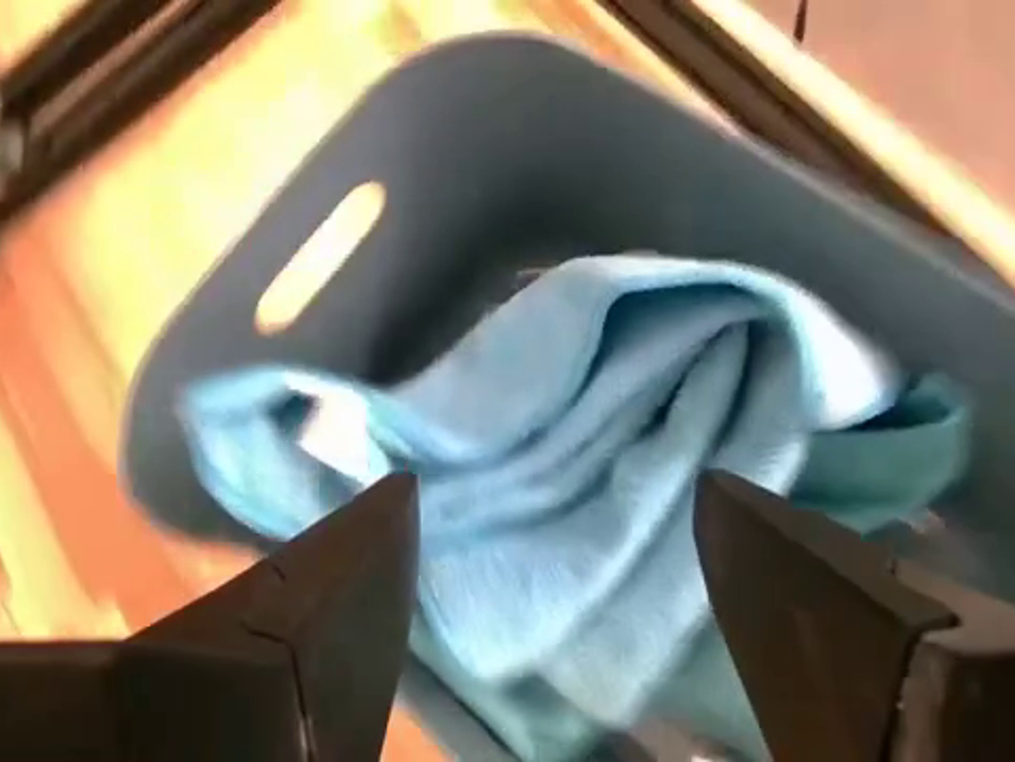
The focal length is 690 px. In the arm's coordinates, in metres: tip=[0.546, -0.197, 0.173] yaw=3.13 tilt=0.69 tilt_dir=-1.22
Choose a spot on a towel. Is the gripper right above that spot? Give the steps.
Towel: pixel (595, 466)
Where the gripper would land: (624, 530)
Offset right in the image ≈ -0.008 m
Offset up in the image ≈ 0.018 m
Image right, in the arm's axes = (cos(yaw), sin(yaw)) = (cos(3.13), sin(3.13)) = (-1.000, 0.012)
Image up, in the arm's axes = (-sin(yaw), cos(yaw)) = (-0.012, -1.000)
Move = offset right * image right + offset up * image up = -0.008 * (-1.000, 0.012) + 0.018 * (-0.012, -1.000) = (0.008, -0.018) m
Target = tip + move = (0.546, -0.197) + (0.008, -0.018) = (0.554, -0.215) m
Length of the move = sqrt(0.008^2 + (-0.018)^2) = 0.01970 m
Lined up (within 0.02 m)? 0.01970 < 0.02, so yes
